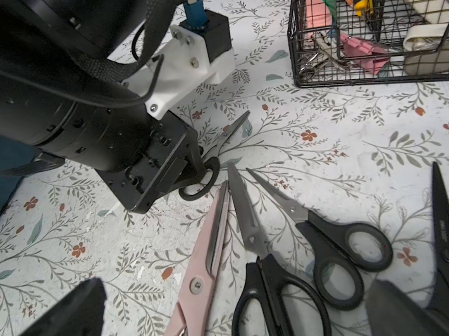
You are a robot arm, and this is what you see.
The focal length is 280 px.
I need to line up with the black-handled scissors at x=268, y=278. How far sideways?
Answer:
Something like 0.9 inches to the right.
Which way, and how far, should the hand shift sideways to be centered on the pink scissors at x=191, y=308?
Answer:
Best guess: 1.5 inches to the left.
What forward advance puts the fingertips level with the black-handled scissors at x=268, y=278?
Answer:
Still 3.3 inches.
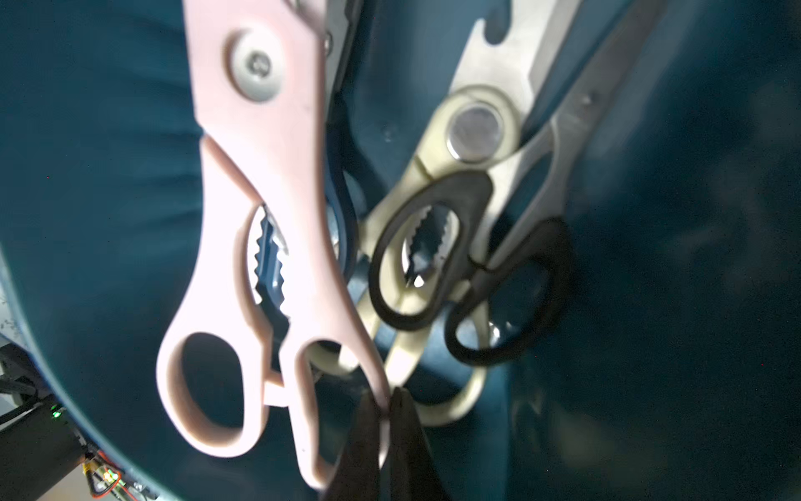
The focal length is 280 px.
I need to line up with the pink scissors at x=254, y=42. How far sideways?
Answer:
Something like 1.1 inches to the left.
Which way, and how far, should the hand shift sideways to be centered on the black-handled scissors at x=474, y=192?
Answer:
Best guess: 1.0 inches to the right.
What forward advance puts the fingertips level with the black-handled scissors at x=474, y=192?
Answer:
Still 0.7 inches.
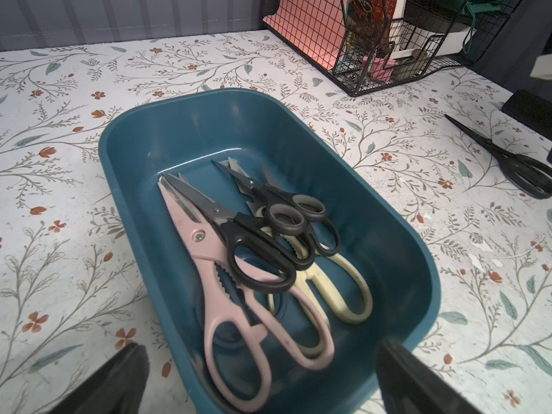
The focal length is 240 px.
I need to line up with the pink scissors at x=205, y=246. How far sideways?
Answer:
Something like 1.7 inches to the left.
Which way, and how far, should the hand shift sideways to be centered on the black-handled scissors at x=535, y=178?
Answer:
Best guess: 14.0 inches to the right.
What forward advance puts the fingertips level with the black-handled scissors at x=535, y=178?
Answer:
Still 9.3 inches.
